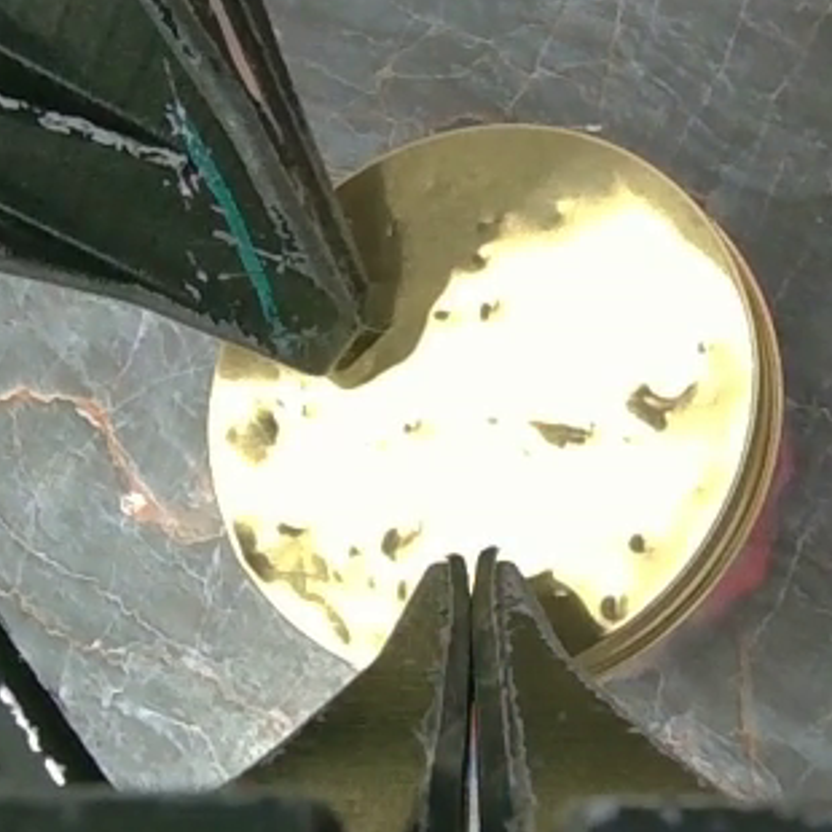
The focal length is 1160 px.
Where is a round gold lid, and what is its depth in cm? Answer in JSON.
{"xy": [546, 417], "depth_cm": 15.9}
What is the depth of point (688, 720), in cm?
21.1
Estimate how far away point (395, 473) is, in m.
0.165
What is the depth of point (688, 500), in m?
0.149
